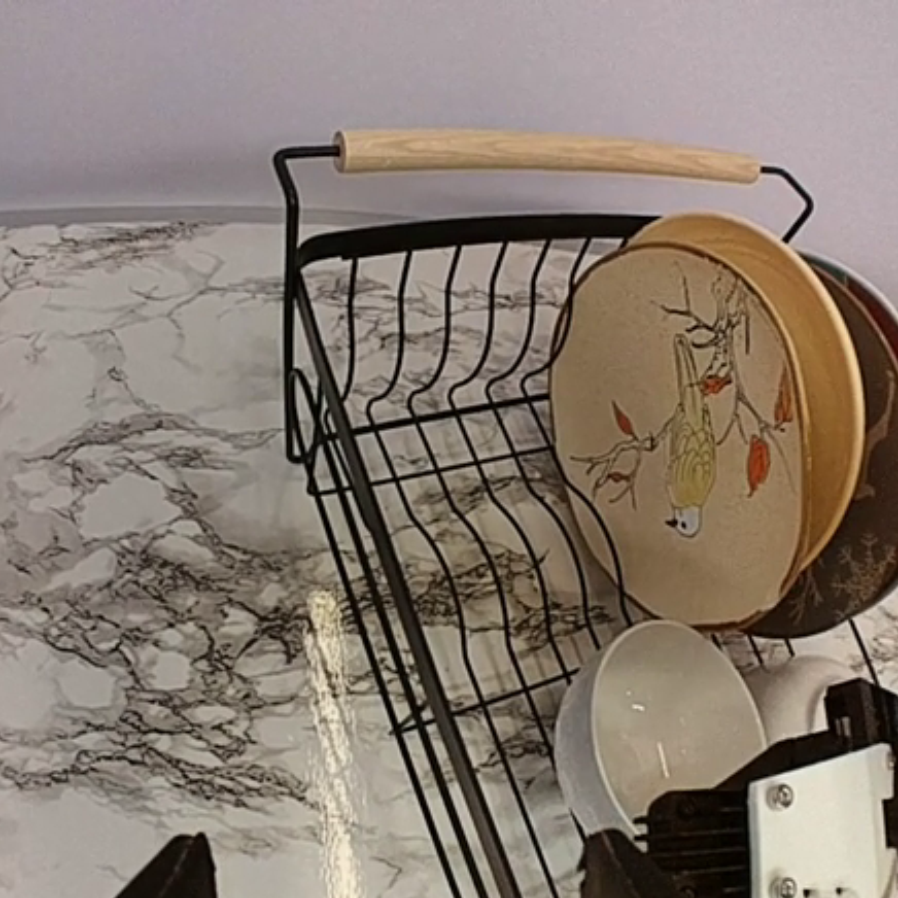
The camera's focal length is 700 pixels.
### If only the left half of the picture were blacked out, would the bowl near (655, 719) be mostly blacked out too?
no

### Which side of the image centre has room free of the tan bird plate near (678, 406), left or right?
left

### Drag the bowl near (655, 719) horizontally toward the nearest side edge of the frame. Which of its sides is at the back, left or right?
left

